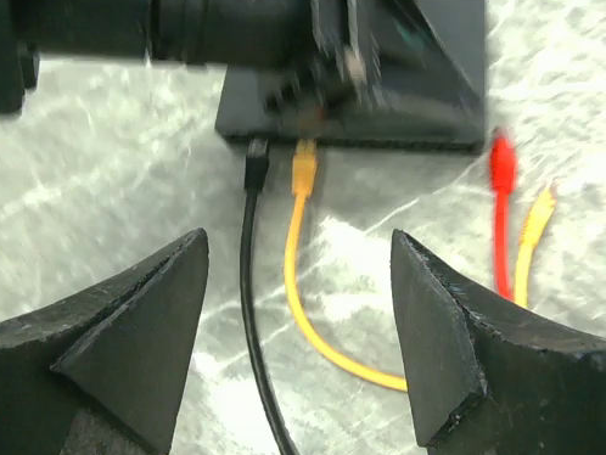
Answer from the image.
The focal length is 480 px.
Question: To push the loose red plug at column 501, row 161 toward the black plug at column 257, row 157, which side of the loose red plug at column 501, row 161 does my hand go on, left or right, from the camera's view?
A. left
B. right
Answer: B

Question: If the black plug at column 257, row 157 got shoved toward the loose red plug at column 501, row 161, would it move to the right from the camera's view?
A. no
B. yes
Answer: B

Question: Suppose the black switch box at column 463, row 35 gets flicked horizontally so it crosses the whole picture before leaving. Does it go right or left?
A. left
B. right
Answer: A

